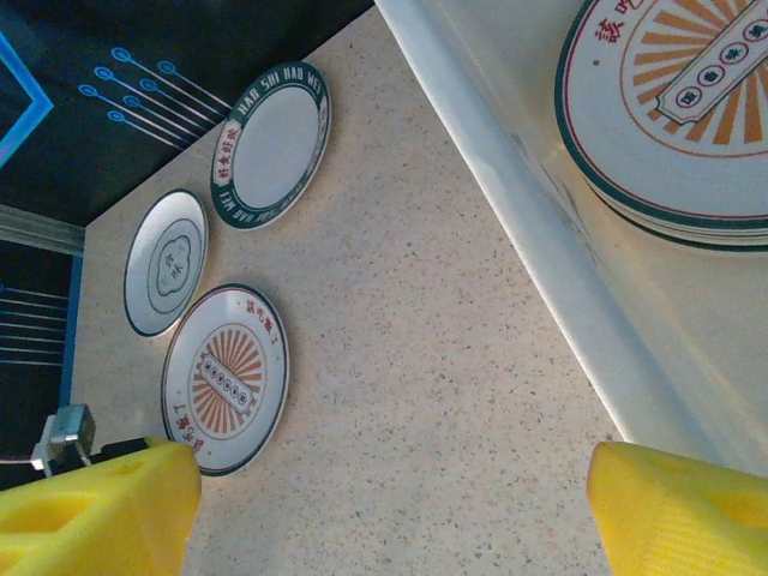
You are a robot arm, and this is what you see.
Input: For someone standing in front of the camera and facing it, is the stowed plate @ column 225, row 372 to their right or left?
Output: right
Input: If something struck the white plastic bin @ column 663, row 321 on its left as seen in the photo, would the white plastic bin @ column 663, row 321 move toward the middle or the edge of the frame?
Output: the edge
